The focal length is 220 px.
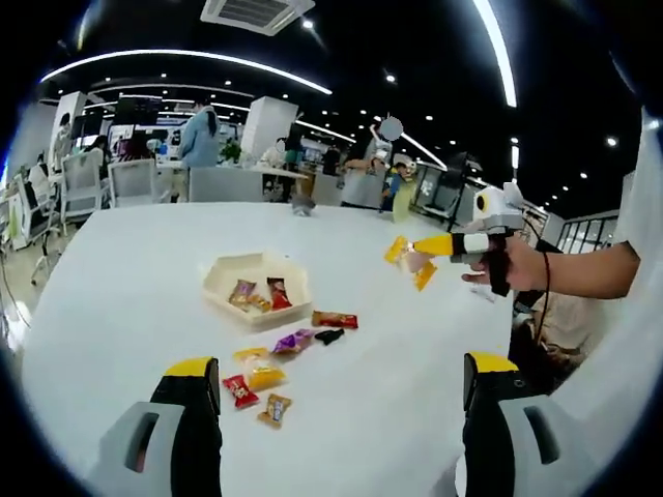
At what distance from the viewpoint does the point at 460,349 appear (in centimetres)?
38.4

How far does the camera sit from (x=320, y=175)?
16.281 ft

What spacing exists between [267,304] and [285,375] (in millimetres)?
149

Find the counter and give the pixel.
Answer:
(114, 269)

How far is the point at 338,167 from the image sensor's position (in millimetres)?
5281

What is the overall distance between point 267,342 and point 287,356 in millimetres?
39

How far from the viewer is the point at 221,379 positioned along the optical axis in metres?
0.218

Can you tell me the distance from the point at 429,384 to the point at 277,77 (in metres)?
5.443

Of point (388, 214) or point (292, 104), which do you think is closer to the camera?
point (388, 214)

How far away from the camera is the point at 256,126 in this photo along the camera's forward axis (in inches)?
180.01

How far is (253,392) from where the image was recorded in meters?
0.211

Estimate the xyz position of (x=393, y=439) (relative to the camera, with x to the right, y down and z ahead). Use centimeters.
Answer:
(6.9, 22.8, 19.4)

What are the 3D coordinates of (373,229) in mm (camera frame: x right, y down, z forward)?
(186, -135, 1112)

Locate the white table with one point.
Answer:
(125, 311)

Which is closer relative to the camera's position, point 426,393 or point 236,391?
point 236,391

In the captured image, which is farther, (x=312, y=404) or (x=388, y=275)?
(x=388, y=275)

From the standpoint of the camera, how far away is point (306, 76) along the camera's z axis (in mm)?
3389

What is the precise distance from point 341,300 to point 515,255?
348 mm

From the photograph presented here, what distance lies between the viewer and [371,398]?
0.254m
